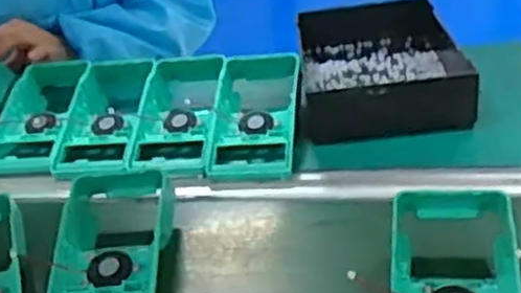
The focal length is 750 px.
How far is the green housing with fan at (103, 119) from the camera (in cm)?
78.6
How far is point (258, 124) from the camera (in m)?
0.718
